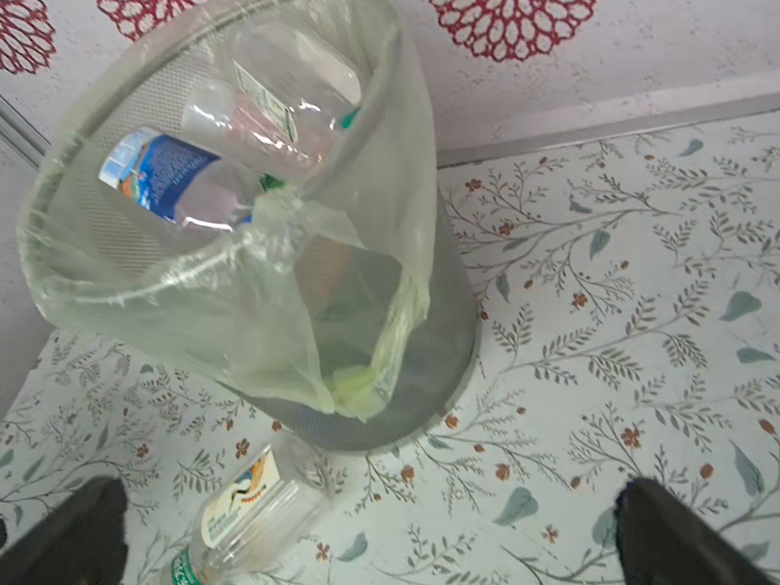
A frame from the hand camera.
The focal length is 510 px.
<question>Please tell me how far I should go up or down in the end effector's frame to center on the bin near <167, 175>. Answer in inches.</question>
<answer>1.3 inches down</answer>
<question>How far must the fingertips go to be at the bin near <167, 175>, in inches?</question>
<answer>10.5 inches</answer>
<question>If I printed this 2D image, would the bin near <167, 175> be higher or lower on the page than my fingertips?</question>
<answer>higher</answer>
